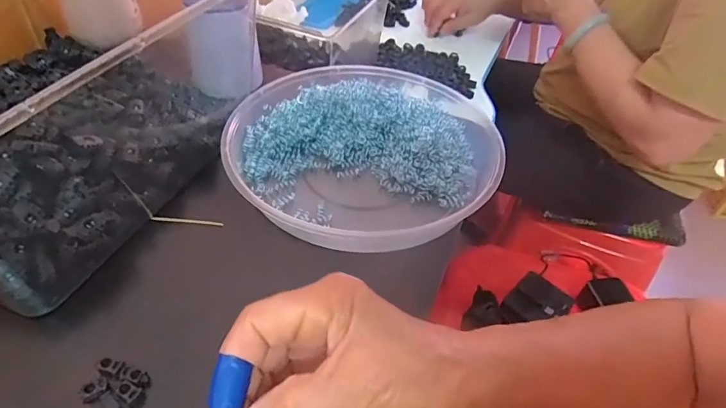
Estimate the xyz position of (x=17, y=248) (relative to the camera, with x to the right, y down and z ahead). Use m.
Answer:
(-0.223, 0.029, 0.302)

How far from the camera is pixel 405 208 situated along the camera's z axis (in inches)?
15.53

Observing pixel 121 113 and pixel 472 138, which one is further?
pixel 472 138

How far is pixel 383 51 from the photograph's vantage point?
2.538 feet

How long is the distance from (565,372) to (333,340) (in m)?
0.139

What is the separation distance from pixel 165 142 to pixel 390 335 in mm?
276

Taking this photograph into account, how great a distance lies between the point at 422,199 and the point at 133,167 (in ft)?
0.766

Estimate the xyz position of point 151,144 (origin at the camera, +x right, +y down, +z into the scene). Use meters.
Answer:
(-0.173, -0.048, 0.381)

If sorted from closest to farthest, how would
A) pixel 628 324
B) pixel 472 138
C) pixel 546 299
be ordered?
pixel 628 324
pixel 472 138
pixel 546 299

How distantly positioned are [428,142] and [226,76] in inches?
8.42

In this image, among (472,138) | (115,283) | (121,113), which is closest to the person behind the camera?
(115,283)

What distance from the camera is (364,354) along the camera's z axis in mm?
198

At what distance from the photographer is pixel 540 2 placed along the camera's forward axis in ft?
2.261

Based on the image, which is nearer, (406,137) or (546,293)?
(406,137)

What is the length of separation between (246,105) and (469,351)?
0.314m

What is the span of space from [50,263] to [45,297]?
25 mm

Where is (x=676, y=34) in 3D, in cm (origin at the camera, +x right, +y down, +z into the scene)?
(35.7, -19.2, 53.3)

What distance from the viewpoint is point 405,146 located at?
428mm

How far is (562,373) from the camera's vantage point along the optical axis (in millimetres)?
257

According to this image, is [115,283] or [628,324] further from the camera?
[115,283]

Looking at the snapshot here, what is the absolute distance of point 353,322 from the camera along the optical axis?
0.207m

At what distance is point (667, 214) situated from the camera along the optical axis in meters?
0.766

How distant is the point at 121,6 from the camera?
51.7 centimetres
